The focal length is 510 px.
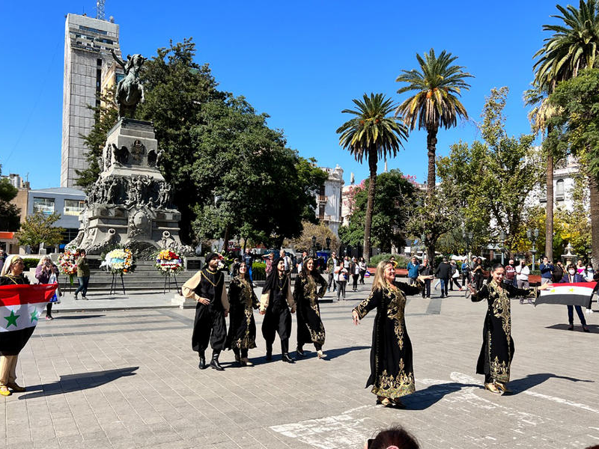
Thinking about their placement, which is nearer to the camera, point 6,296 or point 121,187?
point 6,296

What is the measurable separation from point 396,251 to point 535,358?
63.4 m

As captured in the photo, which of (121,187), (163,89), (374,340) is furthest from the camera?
(163,89)

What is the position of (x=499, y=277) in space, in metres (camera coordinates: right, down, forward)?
(2.76, 0.73, 7.01)

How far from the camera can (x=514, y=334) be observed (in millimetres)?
11753

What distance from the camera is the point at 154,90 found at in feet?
114

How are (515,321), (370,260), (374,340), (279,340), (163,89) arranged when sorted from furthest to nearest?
(370,260), (163,89), (515,321), (279,340), (374,340)

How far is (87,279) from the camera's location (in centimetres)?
1621

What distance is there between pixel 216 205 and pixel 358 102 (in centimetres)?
1619

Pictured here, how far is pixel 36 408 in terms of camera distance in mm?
5675

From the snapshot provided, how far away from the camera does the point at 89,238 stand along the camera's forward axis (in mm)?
21970

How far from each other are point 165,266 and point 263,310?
390 inches

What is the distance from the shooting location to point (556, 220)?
43646 mm

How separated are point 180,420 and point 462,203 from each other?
3654cm

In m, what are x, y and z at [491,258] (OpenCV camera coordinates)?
(24.44, 4.33, 64.50)

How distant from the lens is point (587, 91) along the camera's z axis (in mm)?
15798

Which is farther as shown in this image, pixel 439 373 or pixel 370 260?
pixel 370 260

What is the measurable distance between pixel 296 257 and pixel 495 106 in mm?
17729

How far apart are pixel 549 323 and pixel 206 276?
10340 mm

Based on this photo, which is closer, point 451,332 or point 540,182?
point 451,332

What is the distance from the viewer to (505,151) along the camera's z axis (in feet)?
114

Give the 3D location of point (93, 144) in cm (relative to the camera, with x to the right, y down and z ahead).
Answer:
(-1457, -566, 3625)

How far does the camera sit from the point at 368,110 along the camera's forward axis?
41662mm
